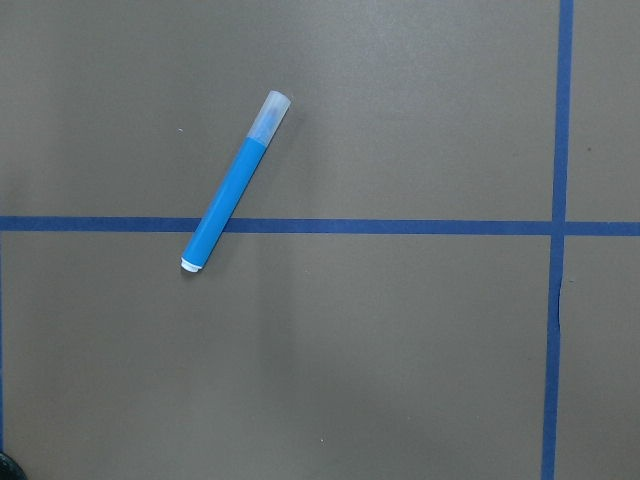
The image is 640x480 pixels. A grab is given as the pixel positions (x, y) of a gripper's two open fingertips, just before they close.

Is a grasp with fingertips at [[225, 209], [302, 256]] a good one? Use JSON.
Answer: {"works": false, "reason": "finger_hits_object"}

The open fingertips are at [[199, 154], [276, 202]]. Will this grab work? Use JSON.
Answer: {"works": true}

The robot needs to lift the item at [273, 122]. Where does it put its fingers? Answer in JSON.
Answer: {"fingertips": [[212, 170], [260, 196]]}

